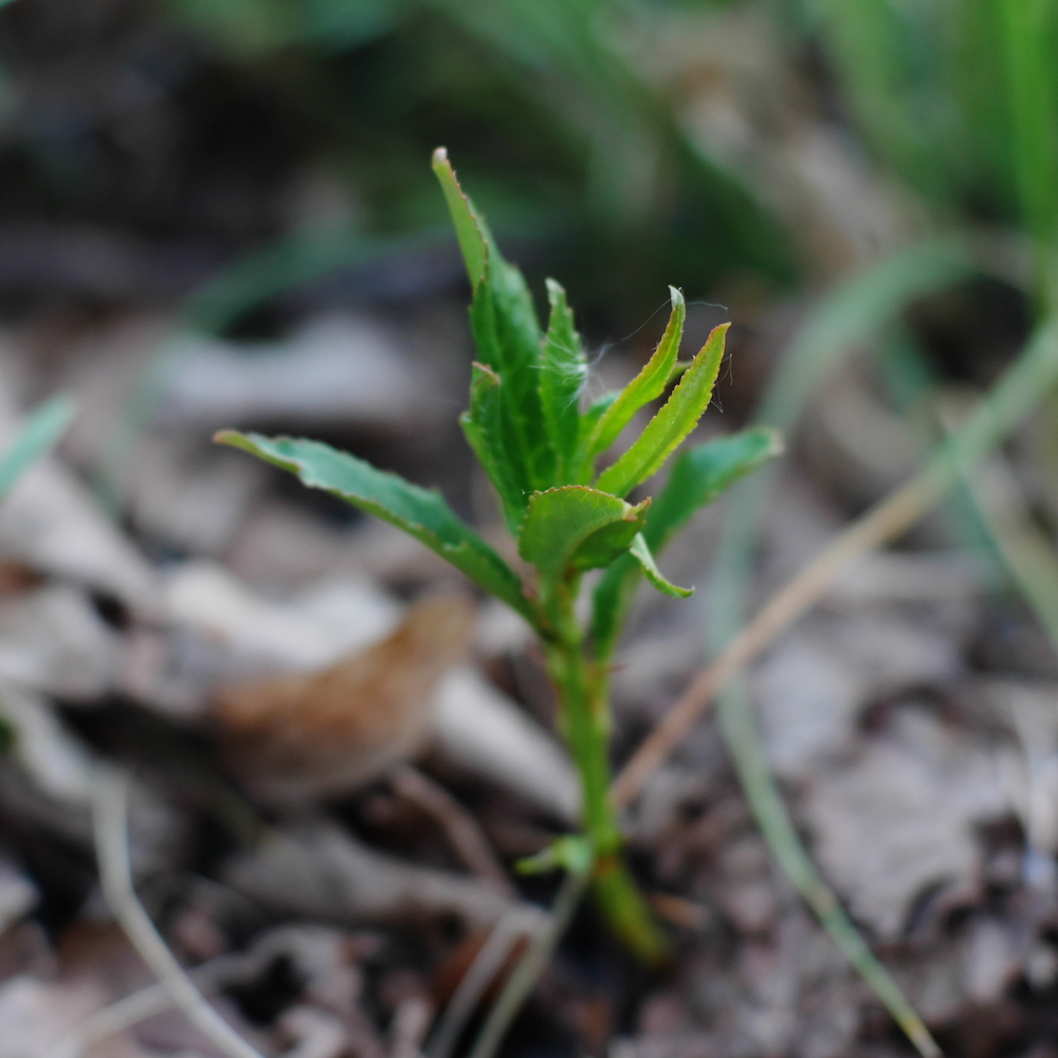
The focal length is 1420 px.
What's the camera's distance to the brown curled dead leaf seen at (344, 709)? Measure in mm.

170

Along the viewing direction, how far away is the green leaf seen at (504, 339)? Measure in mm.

128

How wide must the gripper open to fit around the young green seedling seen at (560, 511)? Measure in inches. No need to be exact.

2

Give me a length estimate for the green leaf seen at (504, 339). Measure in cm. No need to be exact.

3

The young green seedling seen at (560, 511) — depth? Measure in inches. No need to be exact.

5

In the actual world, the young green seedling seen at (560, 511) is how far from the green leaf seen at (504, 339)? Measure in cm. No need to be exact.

2

